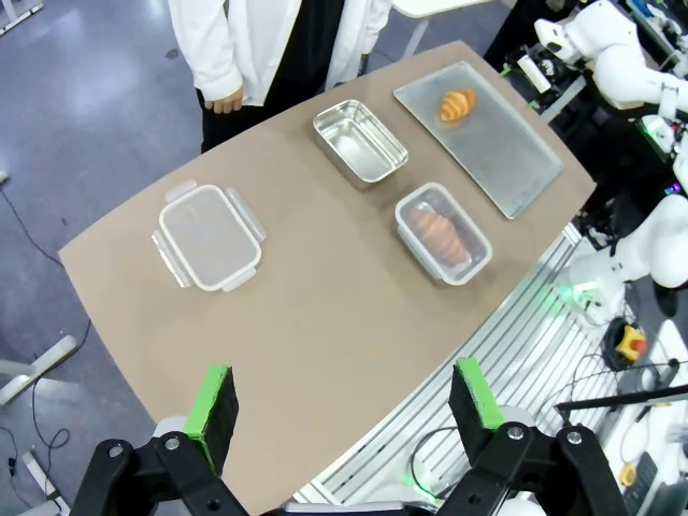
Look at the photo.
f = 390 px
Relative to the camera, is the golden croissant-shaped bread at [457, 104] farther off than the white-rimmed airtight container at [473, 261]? yes
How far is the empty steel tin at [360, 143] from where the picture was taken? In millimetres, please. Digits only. 802
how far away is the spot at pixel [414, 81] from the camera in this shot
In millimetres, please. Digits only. 910
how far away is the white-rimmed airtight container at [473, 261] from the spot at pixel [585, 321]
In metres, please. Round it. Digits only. 0.49
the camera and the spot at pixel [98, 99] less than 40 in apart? no
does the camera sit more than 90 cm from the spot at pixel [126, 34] yes
